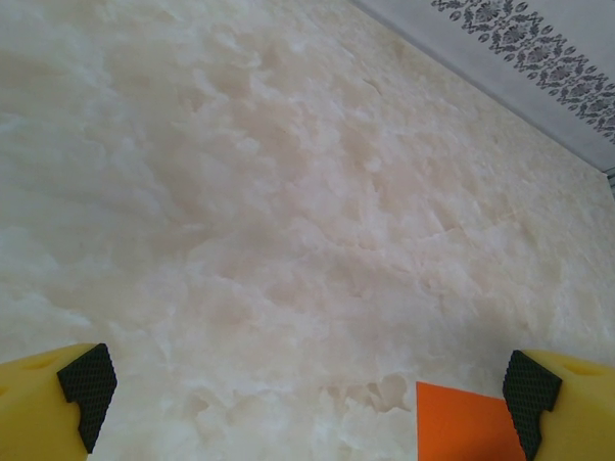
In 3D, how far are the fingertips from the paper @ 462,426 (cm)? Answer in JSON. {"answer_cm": 30.5}
